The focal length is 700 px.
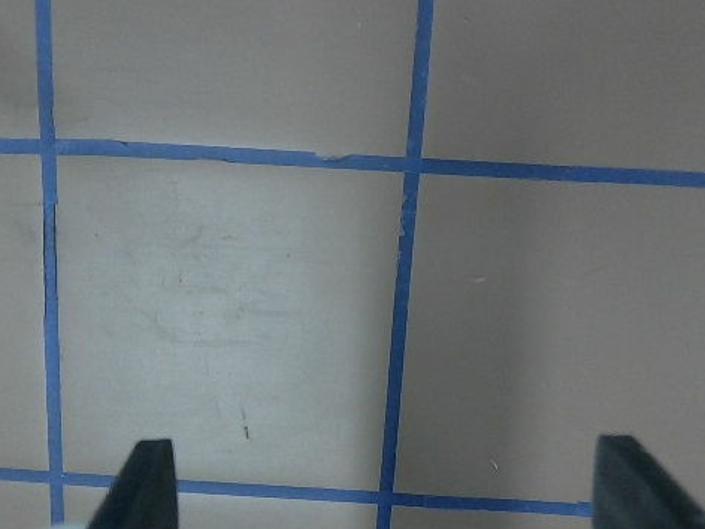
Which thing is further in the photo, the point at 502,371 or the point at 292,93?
the point at 502,371

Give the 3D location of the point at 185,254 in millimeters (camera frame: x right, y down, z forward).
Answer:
(-112, -6, 469)

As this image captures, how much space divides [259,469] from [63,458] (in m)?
0.142

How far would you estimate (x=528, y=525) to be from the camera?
505 millimetres

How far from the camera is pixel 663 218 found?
0.466 m

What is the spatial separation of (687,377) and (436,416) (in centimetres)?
17.4

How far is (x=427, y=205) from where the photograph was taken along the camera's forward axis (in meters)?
0.463

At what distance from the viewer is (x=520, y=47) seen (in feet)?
1.463

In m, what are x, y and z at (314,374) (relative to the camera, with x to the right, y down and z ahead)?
(-0.027, 0.077, 0.484)

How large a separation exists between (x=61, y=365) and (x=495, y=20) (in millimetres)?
370

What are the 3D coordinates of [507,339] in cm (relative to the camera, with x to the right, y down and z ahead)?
(10.6, 5.2, 48.0)

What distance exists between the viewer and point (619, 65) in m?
0.448

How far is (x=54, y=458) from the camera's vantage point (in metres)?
0.495

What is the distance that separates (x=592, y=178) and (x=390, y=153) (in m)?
0.132

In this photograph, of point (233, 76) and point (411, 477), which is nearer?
point (233, 76)

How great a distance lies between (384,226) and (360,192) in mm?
28

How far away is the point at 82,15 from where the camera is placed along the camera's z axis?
0.441 metres

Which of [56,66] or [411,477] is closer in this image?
[56,66]

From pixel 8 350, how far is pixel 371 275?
0.259 metres

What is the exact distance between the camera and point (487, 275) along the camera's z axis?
47.2 cm

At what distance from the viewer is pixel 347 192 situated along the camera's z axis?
462mm
